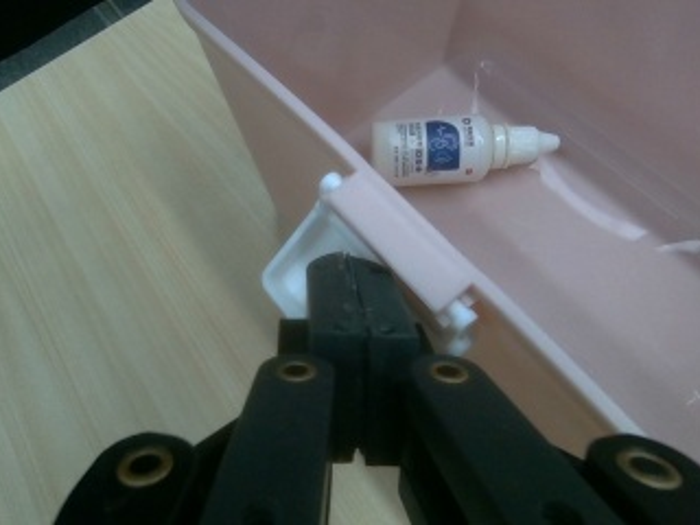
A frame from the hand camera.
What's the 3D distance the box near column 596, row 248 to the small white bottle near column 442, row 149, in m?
0.082 m
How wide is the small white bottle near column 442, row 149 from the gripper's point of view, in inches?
1.1 in
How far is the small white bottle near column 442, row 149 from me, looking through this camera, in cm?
20.9 cm
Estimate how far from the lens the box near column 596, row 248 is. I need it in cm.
21.1 cm
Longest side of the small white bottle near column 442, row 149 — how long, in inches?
3.4 in
